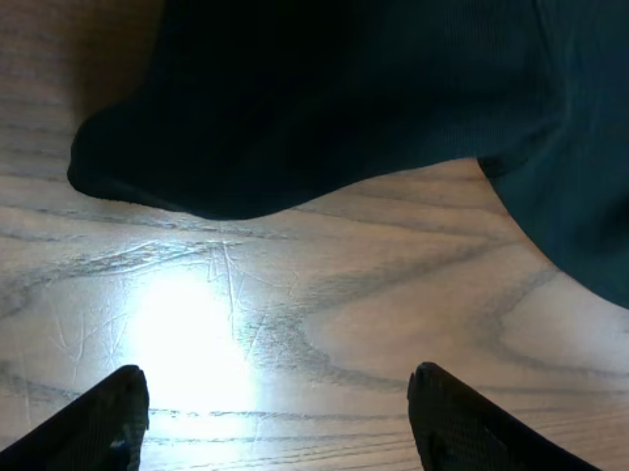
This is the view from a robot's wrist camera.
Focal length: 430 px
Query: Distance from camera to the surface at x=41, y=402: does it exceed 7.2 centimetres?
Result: yes
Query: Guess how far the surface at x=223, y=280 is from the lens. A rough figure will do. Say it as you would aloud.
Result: fifteen centimetres
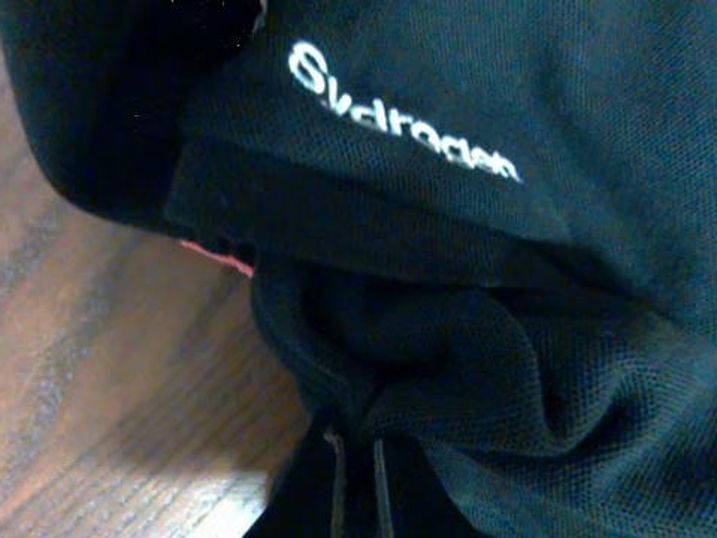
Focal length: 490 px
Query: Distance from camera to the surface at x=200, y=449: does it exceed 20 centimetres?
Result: no
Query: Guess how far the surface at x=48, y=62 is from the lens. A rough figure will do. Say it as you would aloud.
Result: seven centimetres
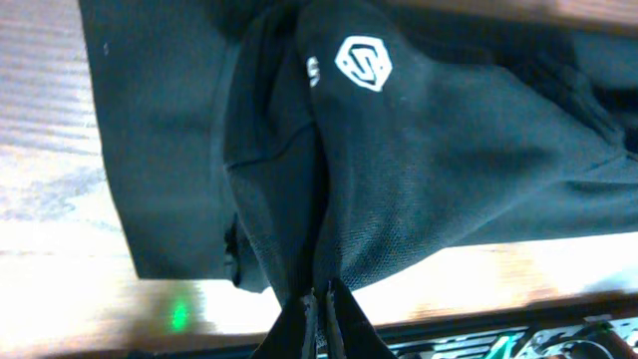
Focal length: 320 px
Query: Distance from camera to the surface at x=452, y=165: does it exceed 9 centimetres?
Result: yes
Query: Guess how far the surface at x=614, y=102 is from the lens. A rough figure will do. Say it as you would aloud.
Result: twenty-three centimetres
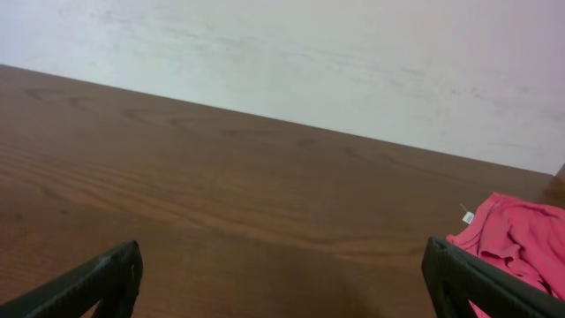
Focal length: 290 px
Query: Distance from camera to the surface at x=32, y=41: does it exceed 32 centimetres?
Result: yes
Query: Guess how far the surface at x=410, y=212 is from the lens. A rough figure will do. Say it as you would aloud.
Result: forty-one centimetres
